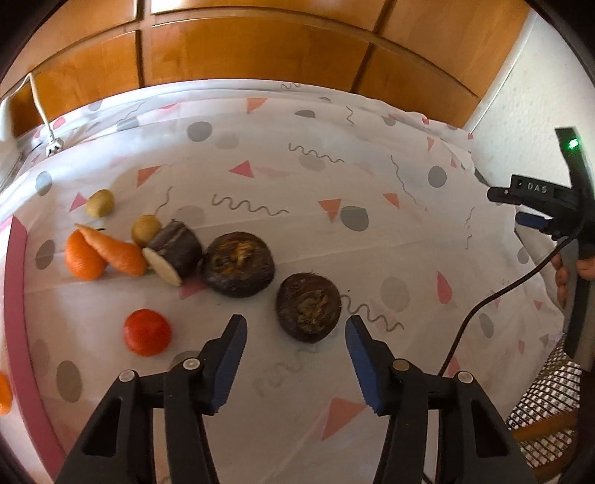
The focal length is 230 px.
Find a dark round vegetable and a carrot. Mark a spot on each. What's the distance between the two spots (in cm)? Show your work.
Dark round vegetable: at (308, 307), depth ≈ 13.4 cm
Carrot: at (113, 250), depth ≈ 11.4 cm
Gap across the image ≈ 13.0 cm
Depth gap = 13.4 - 11.4 = 2.0 cm
Total distance = sqrt(gap across the image^2 + depth gap^2) = sqrt(13.0^2 + 2.0^2) = 13.2 cm
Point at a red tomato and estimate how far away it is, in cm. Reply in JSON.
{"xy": [147, 332], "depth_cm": 10.5}
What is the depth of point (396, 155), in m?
0.251
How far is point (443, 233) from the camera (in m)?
0.236
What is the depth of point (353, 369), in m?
0.140
